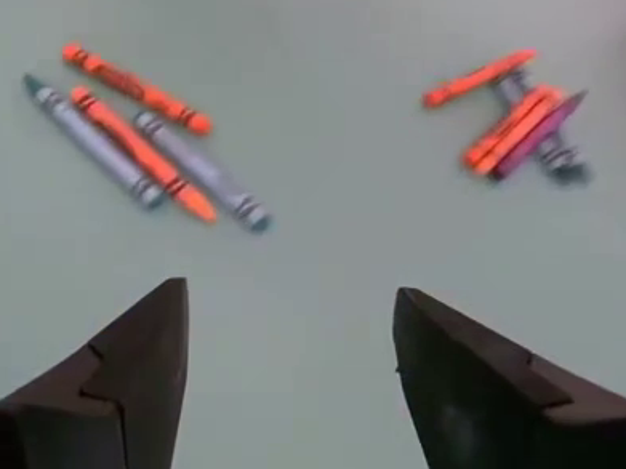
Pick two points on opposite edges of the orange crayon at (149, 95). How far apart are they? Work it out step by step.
Actual size ≈ 8.3 cm
Edge pixels: (64, 48), (209, 129)
Size in the image = √((209 − 64)² + (129 − 48)²) = 166 px
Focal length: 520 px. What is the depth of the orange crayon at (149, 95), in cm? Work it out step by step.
Depth = focal length × actual size / size in the image = 520 × 8.3 / 166 = 26.0 cm
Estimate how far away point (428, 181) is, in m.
0.289
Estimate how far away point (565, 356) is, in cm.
26.5
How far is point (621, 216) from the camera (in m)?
0.318
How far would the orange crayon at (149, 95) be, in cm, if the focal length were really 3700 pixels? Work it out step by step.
Depth = focal length × actual size / size in the image = 3700 × 8.3 / 166 = 185.0 cm
